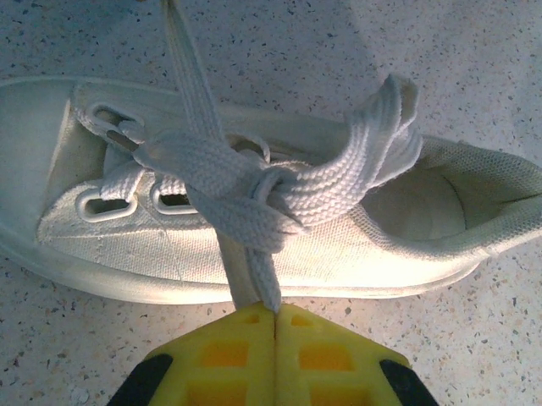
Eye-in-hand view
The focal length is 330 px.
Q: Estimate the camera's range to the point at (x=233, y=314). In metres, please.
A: Its depth is about 0.082 metres.
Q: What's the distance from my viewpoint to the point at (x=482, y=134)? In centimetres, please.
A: Around 23.1 centimetres.
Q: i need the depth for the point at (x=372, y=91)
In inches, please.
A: Around 8.7 inches.
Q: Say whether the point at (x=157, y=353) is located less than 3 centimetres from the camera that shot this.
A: no
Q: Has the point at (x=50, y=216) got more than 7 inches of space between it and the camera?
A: no
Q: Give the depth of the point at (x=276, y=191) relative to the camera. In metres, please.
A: Looks like 0.086 metres.
